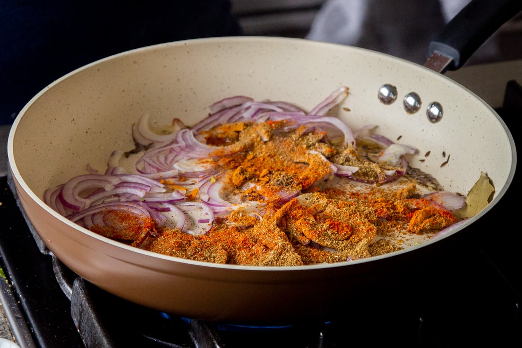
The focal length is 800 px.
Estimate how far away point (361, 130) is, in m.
0.501
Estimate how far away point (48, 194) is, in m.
0.431
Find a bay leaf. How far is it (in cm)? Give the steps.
Pixel: (477, 198)
Edge pixels: (461, 219), (490, 179)
Apparent size = √((490 - 461)² + (219 - 179)²) = 49 px
True size ≈ 2.6 cm
Distance = focal length × true size / apparent size = 800 × 2.6 / 49 = 42.4 cm
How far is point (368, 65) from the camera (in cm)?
49.9
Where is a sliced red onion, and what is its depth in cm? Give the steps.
Pixel: (320, 124)
Edge pixels: (266, 114), (352, 132)
Apparent size = √((352 - 266)² + (132 - 114)²) = 88 px
True size ≈ 5.4 cm
Distance = focal length × true size / apparent size = 800 × 5.4 / 88 = 49.1 cm
